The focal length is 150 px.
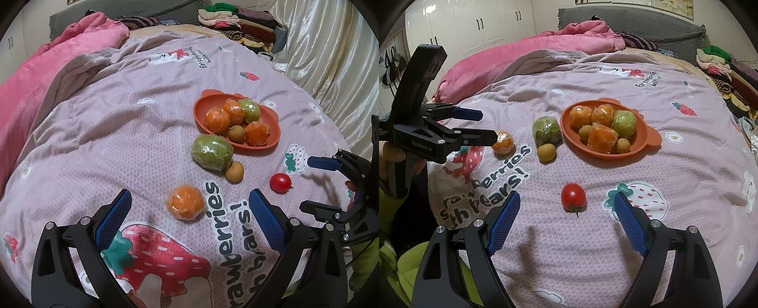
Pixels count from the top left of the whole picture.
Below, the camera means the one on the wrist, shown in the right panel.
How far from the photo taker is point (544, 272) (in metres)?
0.102

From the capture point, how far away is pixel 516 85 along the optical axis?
36.7cm

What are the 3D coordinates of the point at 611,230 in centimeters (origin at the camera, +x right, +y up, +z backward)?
(4.5, -7.5, -12.7)

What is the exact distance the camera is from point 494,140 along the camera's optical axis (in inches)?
6.01

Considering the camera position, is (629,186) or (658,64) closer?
(629,186)

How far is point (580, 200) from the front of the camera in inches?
5.74

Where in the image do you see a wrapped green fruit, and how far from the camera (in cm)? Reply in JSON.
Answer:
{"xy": [546, 129], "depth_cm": 20.0}

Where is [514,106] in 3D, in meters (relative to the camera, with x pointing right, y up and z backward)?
(-0.123, 0.116, -0.314)

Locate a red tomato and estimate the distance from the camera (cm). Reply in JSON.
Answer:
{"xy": [573, 197], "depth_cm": 14.6}

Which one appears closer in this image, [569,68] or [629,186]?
[629,186]

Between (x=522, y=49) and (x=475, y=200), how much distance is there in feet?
1.859

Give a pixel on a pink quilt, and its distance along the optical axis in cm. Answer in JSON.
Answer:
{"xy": [545, 45], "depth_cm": 47.6}

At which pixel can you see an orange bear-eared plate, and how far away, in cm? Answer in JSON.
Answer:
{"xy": [649, 132], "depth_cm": 18.9}

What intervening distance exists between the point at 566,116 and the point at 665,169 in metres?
0.181

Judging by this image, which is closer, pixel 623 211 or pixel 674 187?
pixel 623 211

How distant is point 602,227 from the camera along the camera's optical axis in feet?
0.434

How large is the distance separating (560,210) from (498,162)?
12.4 cm

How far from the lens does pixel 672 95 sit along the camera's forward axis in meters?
0.299

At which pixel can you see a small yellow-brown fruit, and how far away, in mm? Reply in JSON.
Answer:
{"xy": [546, 153], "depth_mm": 196}

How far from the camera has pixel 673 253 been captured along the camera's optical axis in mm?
94

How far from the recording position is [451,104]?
6.74 inches

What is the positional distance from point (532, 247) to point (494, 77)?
1.614 ft
